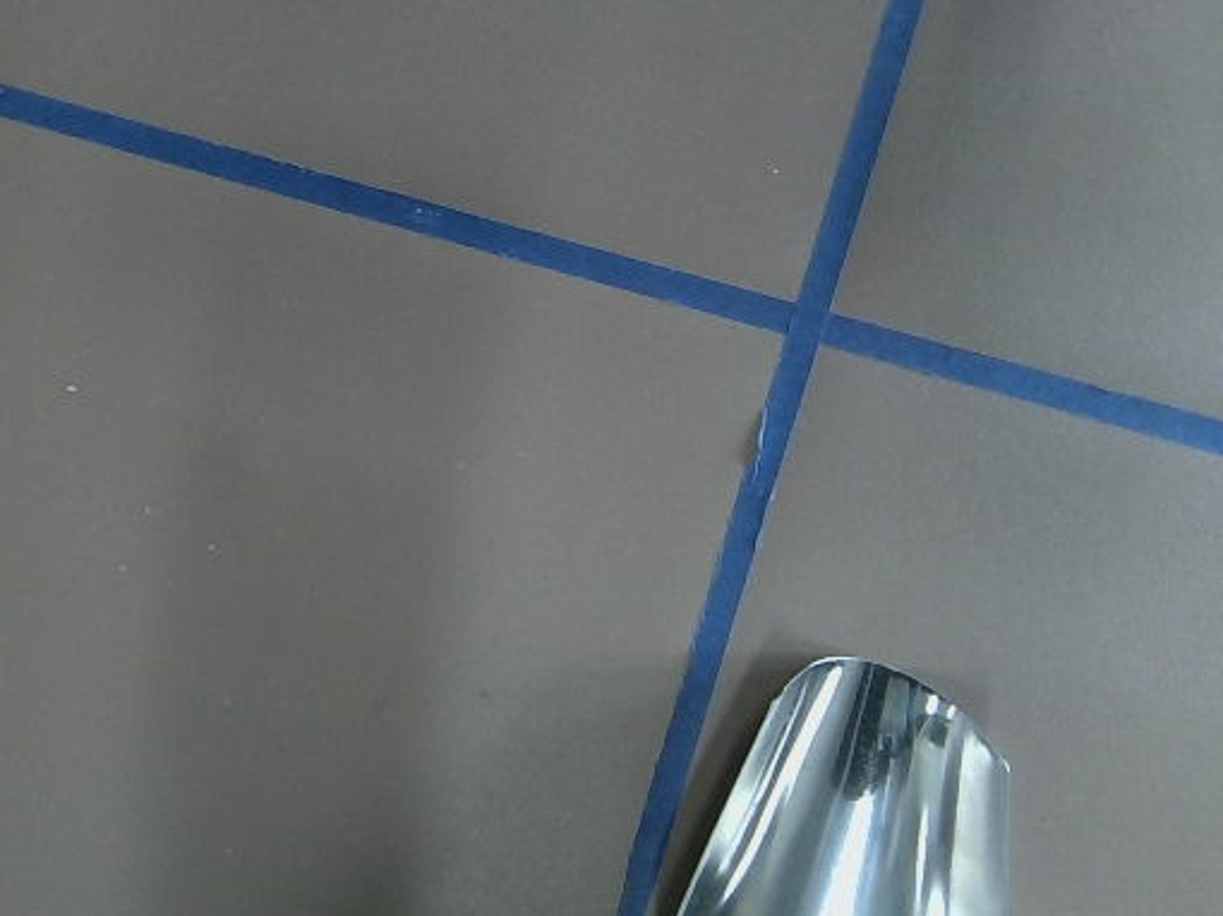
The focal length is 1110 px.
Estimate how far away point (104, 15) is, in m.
0.34
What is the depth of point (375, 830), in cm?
35.1
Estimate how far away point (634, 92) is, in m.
0.33
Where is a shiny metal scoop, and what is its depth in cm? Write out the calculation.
Pixel: (854, 850)
Opposite edges: (725, 810), (1005, 810)
Span in pixels = 1005 - 725 = 280 px
Real span ~ 8.3 cm
Depth = focal length * real span / span in pixels = 1110 * 8.3 / 280 = 32.9 cm
